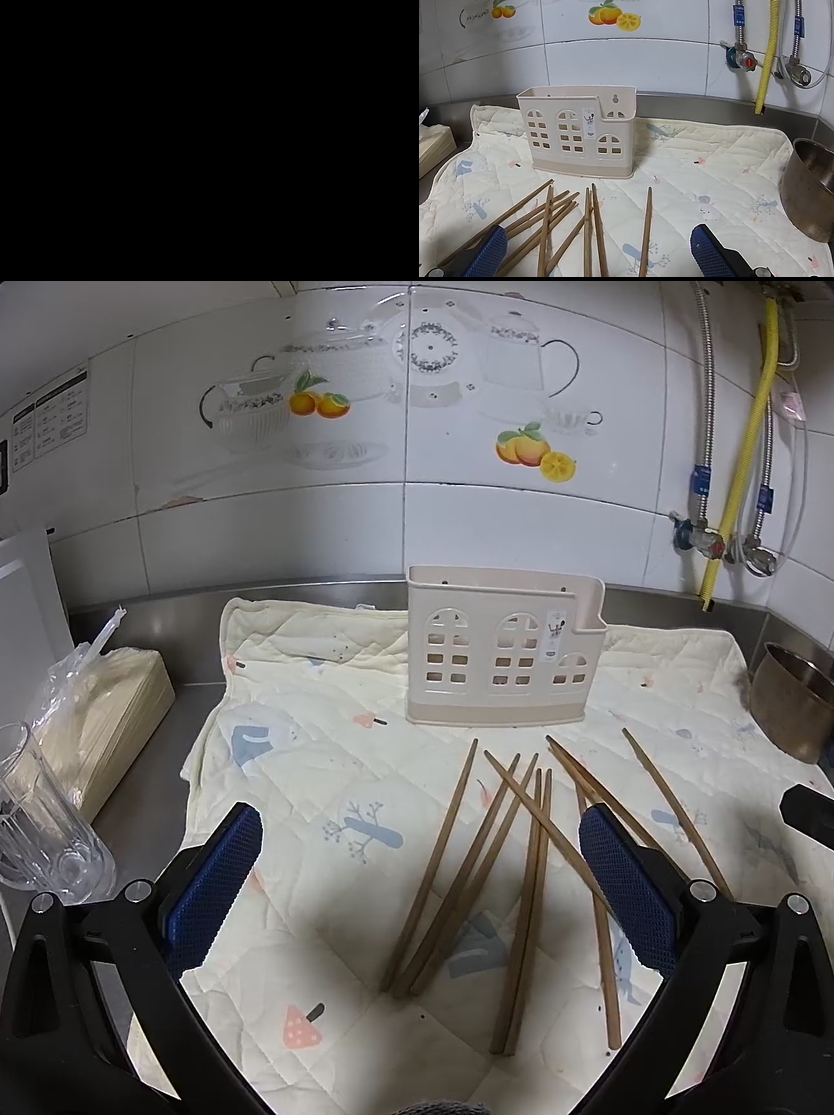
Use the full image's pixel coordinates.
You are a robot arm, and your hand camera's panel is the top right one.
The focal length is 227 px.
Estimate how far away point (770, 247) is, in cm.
22.4
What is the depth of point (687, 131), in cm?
41.8
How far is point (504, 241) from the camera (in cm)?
10.4
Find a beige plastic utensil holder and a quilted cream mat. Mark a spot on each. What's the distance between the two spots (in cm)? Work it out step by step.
Beige plastic utensil holder: at (577, 133), depth ≈ 35.1 cm
Quilted cream mat: at (726, 200), depth ≈ 31.3 cm
Gap in the image plane ≈ 25.7 cm
Depth gap = 35.1 - 31.3 = 3.8 cm
Total distance = √(gap in the image plane² + depth gap²) = √(25.7² + 3.8²) = 26.0 cm
